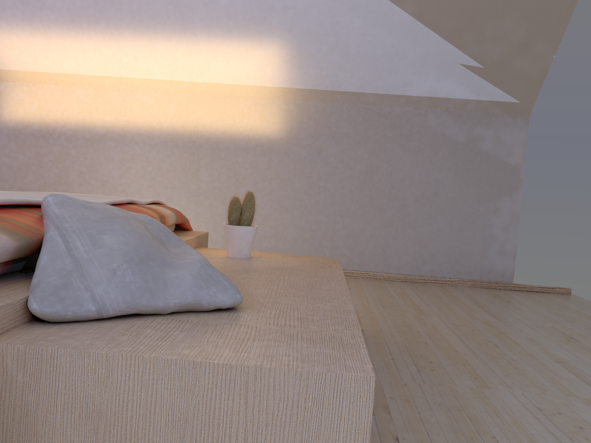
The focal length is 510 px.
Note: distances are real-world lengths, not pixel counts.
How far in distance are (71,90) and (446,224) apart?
2883 millimetres

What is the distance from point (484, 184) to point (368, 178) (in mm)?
819

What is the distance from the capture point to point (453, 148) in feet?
11.9

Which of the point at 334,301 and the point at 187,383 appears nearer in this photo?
the point at 187,383

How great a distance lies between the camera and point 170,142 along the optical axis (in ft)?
12.2

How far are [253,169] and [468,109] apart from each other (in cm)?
157

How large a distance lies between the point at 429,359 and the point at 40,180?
3.14 m

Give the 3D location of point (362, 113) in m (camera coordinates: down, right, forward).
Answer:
(-0.77, 0.48, 3.64)

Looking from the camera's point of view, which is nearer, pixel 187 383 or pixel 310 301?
pixel 187 383

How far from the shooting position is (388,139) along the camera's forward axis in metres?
3.64

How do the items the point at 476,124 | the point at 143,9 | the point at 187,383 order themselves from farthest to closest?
the point at 476,124 > the point at 143,9 > the point at 187,383

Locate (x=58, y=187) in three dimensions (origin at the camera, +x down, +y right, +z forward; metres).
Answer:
(-0.25, -1.75, 3.77)

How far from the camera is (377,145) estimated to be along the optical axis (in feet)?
12.0

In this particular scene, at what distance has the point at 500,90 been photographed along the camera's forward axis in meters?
3.47

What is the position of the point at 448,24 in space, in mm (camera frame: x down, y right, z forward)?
(-1219, 948, 3166)

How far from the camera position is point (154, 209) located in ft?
6.94

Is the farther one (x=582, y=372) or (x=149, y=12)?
(x=149, y=12)

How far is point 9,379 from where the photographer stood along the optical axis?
2.76 ft

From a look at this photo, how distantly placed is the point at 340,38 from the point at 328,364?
9.28ft

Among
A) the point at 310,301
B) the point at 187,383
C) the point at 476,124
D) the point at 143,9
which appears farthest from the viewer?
the point at 476,124

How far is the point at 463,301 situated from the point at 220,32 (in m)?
2.29

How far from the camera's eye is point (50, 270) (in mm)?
1022

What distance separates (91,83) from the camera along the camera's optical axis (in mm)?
3696
